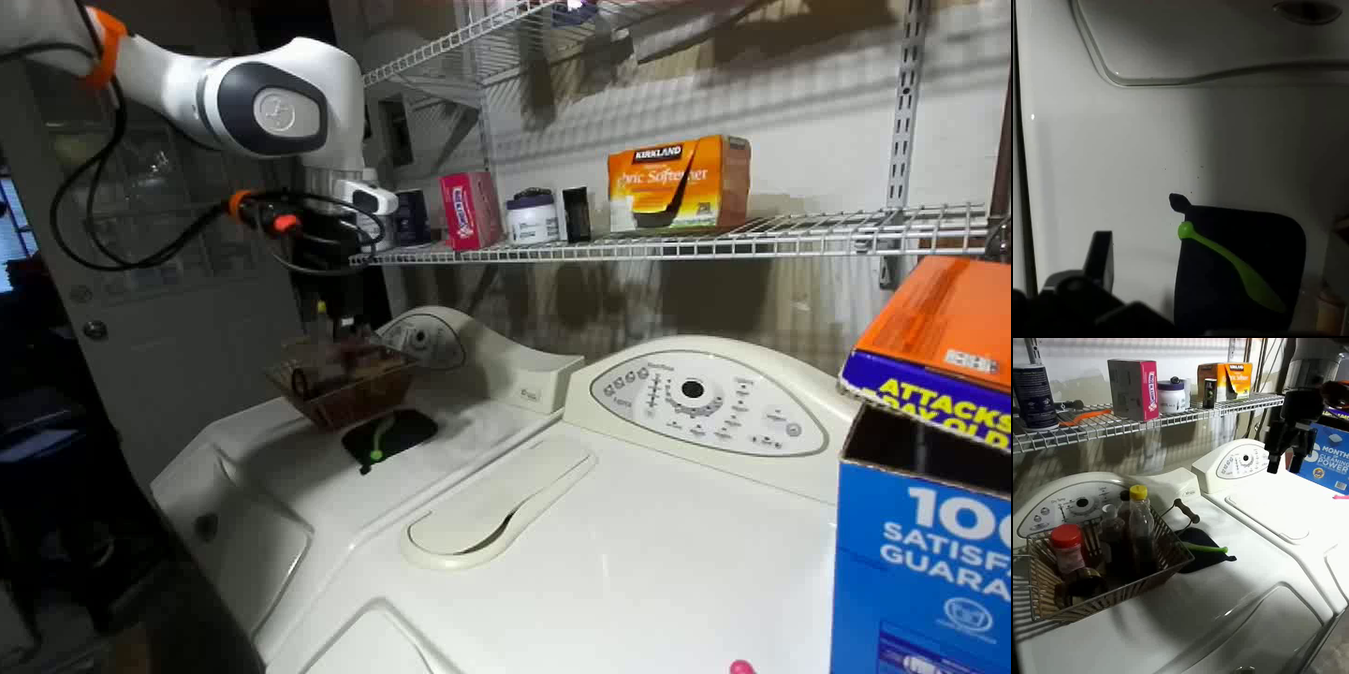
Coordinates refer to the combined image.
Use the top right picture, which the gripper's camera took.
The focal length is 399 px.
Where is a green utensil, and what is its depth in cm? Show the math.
Pixel: (1236, 263)
Opposite edges: (1181, 223), (1285, 312)
Apparent size = √((1285 − 1181)² + (312 − 223)²) = 137 px
Physical size ≈ 15.6 cm
Distance from the camera = focal length × physical size / apparent size = 399 × 15.6 / 137 = 45.4 cm
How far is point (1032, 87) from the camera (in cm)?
37.4
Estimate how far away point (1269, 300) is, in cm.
44.2
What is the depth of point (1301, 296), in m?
0.470
